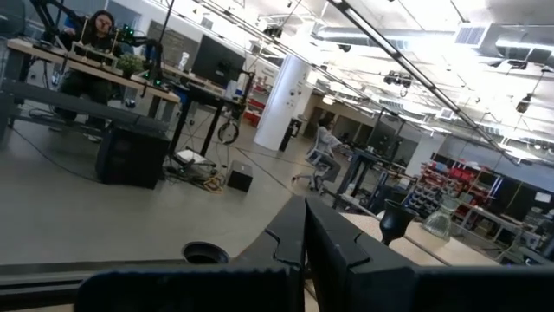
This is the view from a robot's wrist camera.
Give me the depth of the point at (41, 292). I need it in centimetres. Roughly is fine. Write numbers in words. twenty-nine centimetres
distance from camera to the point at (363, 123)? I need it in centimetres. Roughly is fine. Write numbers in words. five hundred twenty-six centimetres
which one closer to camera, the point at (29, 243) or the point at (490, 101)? the point at (29, 243)
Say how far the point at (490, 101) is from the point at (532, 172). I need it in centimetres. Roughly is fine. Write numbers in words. one hundred nineteen centimetres
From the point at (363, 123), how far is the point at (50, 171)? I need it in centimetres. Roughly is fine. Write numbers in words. four hundred sixty-four centimetres
